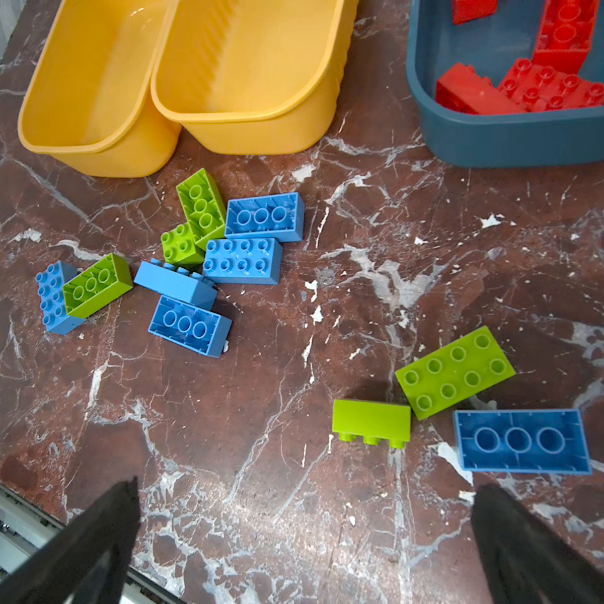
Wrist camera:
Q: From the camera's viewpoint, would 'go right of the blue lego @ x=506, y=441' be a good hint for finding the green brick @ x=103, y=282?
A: no
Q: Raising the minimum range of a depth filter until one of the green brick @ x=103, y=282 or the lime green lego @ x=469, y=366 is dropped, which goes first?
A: the lime green lego
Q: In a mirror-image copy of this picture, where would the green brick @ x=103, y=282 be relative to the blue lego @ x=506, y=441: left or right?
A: right
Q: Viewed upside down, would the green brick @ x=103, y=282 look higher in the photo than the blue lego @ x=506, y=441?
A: no
